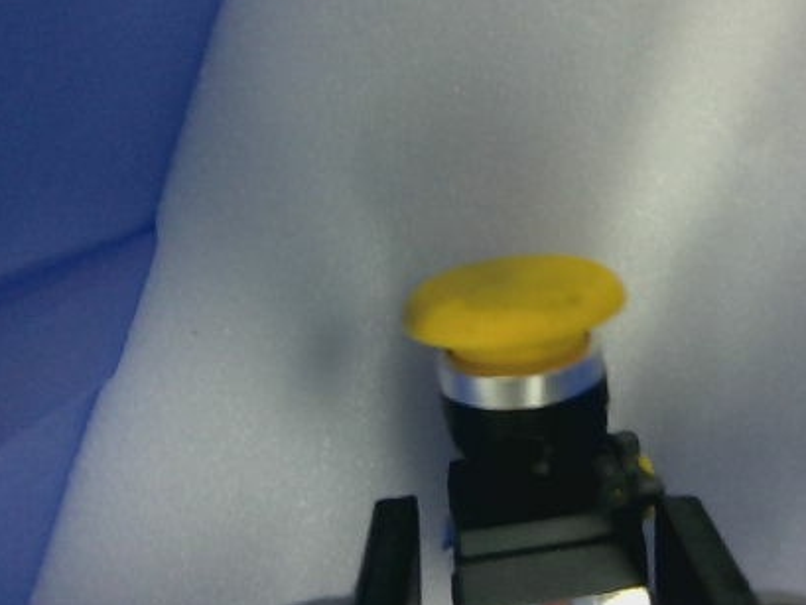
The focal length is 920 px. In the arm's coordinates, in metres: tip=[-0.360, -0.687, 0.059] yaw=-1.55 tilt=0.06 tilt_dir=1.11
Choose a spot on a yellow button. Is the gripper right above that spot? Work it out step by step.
Yellow button: pixel (515, 310)
Going straight down, the gripper lands at: (536, 550)
Offset right in the picture ≈ -0.003 m
Offset up in the picture ≈ 0.042 m
Picture right, in the arm's axes = (cos(yaw), sin(yaw)) = (cos(-1.55), sin(-1.55)) = (0.021, -1.000)
Picture up, in the arm's axes = (-sin(yaw), cos(yaw)) = (1.000, 0.021)
Move = offset right · picture right + offset up · picture up = -0.003 · (0.021, -1.000) + 0.042 · (1.000, 0.021) = (0.042, 0.004) m
Target = tip + move = (-0.360, -0.687) + (0.042, 0.004) = (-0.318, -0.683) m
Distance to move = √(0.042² + 0.004²) = 0.042 m
Lined up (within 0.02 m)? 0.042 ≥ 0.02, so no
